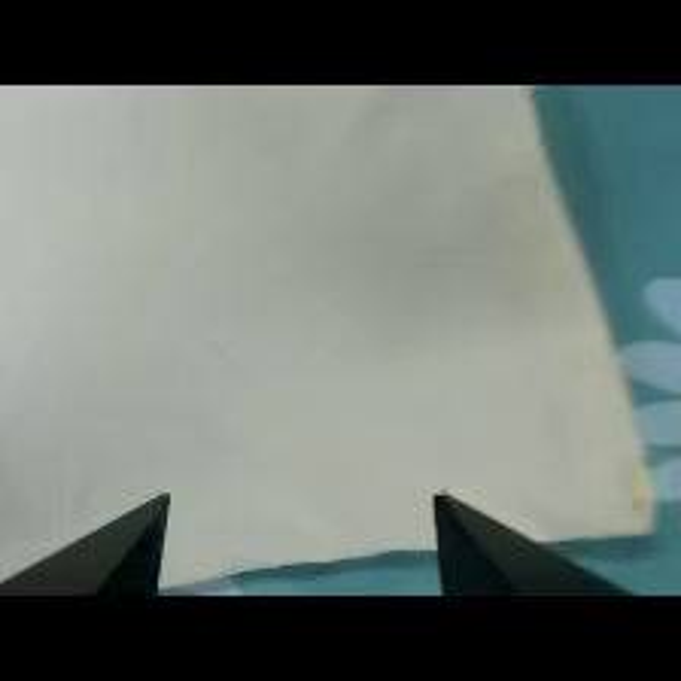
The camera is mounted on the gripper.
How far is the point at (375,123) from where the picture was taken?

23.9 centimetres.

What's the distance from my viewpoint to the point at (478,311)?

23.7 centimetres.

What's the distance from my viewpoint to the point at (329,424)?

29.3 centimetres.

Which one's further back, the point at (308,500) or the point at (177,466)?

The point at (177,466).

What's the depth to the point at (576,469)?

23.4 centimetres.

